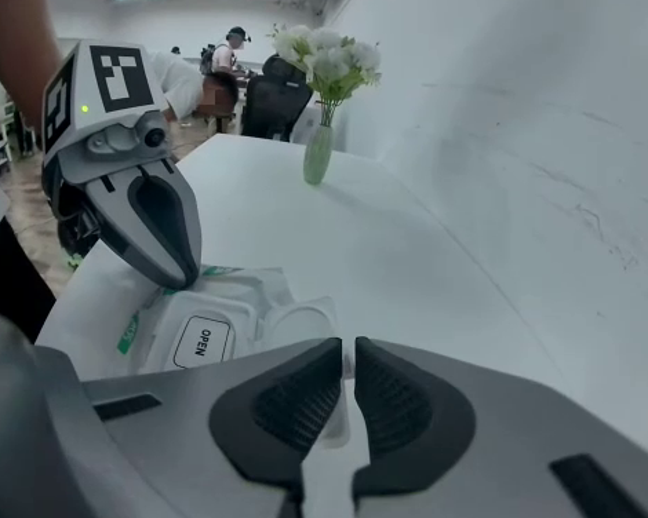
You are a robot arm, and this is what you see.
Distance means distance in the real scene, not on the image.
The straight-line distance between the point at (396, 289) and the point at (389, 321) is 5.5 cm.
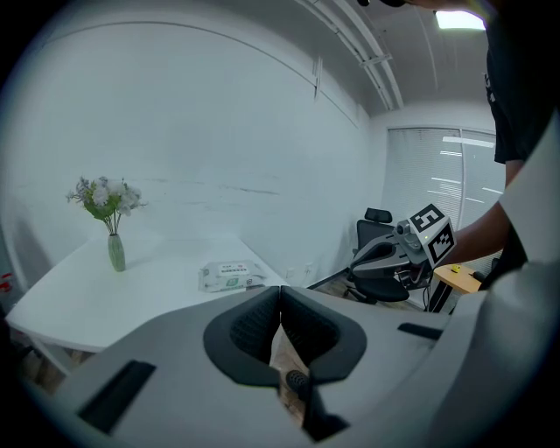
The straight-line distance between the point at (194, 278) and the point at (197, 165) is 60.7 cm.
